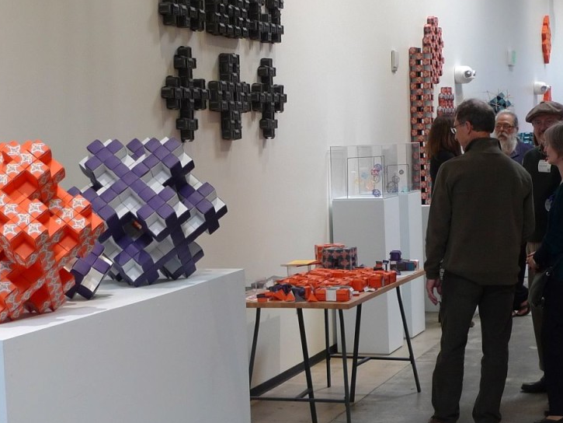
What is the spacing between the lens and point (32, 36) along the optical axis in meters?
3.74

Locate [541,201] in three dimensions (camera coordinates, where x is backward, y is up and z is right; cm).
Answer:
(-551, 6, 146)

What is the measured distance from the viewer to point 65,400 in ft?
8.49

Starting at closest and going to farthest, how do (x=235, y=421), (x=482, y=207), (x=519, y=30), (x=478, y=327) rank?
(x=235, y=421), (x=482, y=207), (x=478, y=327), (x=519, y=30)

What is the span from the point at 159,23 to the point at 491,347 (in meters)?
2.12

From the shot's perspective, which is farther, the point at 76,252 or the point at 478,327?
the point at 478,327

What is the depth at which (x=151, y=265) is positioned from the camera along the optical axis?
10.8ft

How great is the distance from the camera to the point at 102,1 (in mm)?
4149

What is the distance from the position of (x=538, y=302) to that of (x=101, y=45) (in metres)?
2.29

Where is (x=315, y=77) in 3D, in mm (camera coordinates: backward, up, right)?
(-6274, 851, 217)

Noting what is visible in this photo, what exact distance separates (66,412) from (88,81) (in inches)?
71.8

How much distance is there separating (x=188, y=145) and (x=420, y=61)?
3961 mm

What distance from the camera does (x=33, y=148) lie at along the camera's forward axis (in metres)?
2.76

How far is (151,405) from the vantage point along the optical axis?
3.01m

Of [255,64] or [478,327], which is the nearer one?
[255,64]

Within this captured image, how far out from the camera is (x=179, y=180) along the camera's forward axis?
3.48 metres

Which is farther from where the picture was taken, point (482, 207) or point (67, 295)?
point (482, 207)

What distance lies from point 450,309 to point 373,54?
10.9ft

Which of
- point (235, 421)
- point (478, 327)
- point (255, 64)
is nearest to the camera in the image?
point (235, 421)

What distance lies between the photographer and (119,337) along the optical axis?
9.33ft

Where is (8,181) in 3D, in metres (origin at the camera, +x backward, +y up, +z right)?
(-2.66, 0.08, -0.74)

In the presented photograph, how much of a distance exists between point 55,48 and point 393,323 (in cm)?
335

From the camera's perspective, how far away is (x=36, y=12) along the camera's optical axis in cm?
377
